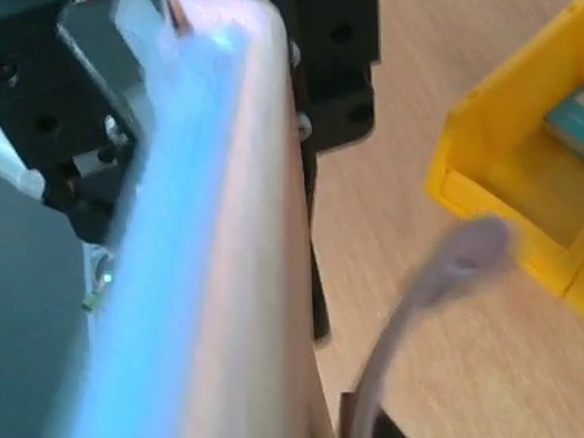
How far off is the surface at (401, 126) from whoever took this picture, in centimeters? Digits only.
49.6
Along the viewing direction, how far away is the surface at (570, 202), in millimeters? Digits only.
415
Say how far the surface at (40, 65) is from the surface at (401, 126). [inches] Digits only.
15.6
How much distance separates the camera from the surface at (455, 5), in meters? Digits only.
0.539
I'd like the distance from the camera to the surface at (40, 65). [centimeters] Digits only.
13.0
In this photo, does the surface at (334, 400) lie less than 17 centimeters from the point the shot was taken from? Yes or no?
no
